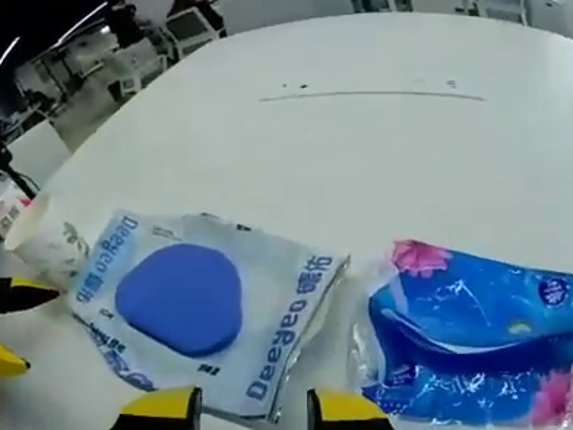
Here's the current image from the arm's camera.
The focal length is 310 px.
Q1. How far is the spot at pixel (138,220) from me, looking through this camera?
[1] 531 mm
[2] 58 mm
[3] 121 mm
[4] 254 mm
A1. 4

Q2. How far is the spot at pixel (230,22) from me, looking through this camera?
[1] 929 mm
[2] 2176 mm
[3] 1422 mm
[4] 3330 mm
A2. 1

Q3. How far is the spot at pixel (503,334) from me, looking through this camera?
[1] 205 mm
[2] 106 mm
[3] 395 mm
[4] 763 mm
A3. 2

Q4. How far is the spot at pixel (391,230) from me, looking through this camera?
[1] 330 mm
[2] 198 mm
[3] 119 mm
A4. 2

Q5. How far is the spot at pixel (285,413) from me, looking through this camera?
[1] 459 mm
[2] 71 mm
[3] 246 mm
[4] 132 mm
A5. 4

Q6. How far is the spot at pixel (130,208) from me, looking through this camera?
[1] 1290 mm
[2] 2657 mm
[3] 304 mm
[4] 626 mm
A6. 3

